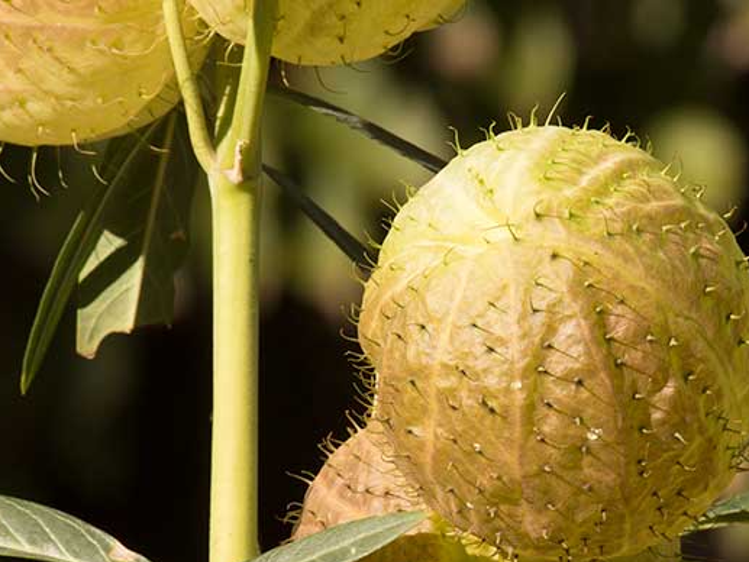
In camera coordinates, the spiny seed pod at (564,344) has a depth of 36.1 centimeters.
